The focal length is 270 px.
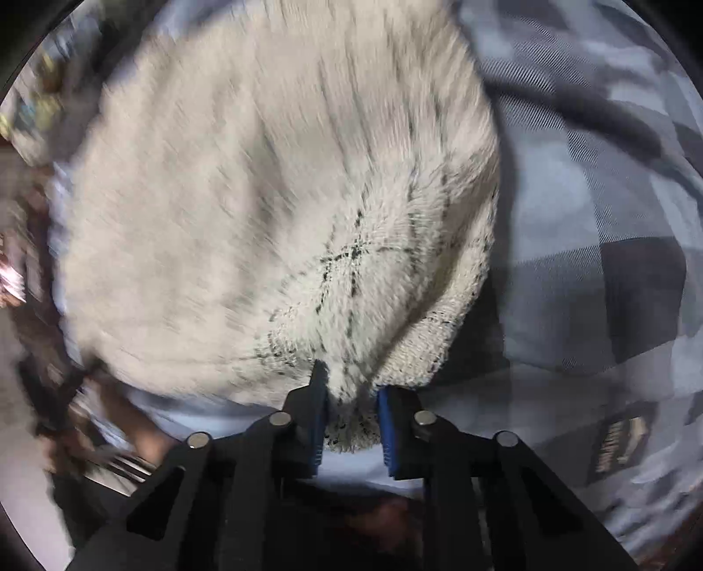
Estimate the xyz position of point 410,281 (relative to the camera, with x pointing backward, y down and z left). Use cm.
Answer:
(-9.4, -0.6, -2.0)

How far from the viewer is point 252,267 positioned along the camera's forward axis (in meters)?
0.133

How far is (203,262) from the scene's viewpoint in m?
0.143

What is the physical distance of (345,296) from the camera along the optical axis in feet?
0.328

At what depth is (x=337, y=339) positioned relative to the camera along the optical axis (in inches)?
3.95

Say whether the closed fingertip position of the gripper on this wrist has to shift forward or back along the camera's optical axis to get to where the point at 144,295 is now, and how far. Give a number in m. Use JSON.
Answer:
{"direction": "forward", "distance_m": 0.037}

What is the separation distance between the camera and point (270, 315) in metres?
0.129

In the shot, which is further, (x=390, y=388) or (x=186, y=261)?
(x=186, y=261)

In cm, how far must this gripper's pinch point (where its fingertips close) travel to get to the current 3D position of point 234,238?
9.3

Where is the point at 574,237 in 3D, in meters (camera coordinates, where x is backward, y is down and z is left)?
(-0.098, -0.030, -0.110)

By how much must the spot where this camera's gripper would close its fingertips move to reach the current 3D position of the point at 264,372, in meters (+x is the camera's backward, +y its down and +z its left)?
(-0.003, 0.001, 0.047)

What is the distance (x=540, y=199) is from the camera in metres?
0.100

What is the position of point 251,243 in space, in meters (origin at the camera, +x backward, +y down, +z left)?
(-0.130, -0.028, 0.051)

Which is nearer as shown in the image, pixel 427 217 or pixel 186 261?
pixel 427 217

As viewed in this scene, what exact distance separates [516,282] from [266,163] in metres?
0.135

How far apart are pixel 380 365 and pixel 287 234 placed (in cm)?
7.5

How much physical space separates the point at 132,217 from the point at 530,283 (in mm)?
265

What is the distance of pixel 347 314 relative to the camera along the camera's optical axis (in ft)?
0.325

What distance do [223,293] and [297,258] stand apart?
5.2 cm

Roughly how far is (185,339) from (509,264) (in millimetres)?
200

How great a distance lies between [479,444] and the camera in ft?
0.218

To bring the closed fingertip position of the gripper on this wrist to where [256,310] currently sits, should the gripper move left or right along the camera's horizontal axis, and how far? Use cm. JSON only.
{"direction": "left", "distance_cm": 5.1}

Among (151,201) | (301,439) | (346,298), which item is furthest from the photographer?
(151,201)

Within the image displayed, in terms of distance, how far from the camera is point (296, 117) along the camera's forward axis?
0.107 meters

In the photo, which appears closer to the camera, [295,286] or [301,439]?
[301,439]

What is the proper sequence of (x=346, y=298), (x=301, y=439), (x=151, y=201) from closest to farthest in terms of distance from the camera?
(x=301, y=439), (x=346, y=298), (x=151, y=201)

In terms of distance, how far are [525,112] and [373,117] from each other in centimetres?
7.8
